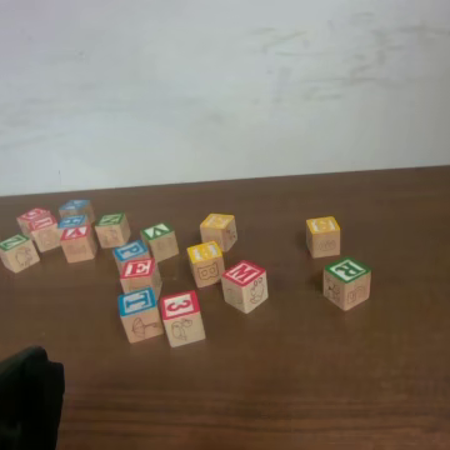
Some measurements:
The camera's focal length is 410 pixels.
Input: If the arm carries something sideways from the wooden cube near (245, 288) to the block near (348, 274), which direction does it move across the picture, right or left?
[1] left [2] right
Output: 2
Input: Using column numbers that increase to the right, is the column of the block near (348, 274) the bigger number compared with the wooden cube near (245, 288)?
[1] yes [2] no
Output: 1
